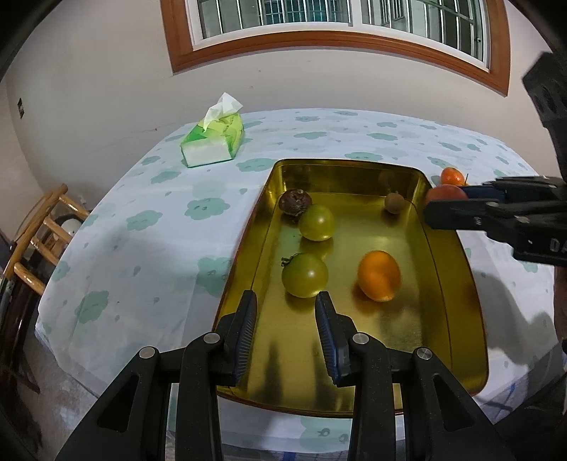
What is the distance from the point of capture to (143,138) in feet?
2.79

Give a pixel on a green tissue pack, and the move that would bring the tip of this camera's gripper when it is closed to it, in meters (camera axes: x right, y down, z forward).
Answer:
(213, 142), offset (-0.123, -0.203, 0.204)

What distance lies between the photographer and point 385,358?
6.3cm

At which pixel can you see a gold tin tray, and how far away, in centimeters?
[457,284], 13.3 centimeters

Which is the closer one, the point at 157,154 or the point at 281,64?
the point at 157,154

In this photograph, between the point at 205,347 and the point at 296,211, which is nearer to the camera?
the point at 205,347

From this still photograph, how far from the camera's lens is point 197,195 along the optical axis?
0.975 ft

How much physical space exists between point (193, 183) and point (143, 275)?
174 mm

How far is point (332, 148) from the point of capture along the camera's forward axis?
1.173 ft

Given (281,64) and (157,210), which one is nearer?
(157,210)

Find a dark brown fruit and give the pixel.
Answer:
(295, 203)

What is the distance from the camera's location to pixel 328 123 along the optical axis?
45.9cm

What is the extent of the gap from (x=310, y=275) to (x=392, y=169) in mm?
162

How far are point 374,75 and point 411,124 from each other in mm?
320

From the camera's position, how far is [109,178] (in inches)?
41.22

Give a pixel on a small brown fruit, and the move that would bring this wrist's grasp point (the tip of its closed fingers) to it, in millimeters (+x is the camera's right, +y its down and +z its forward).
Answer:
(393, 203), offset (122, -76, 90)

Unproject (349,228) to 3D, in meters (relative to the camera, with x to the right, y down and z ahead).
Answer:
(0.069, -0.012, 0.223)

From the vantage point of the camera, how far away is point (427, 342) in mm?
134

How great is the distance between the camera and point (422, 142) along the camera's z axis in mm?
380

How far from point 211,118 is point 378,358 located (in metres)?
0.43

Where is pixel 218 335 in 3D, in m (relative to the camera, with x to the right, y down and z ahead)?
(-0.026, 0.038, 0.078)
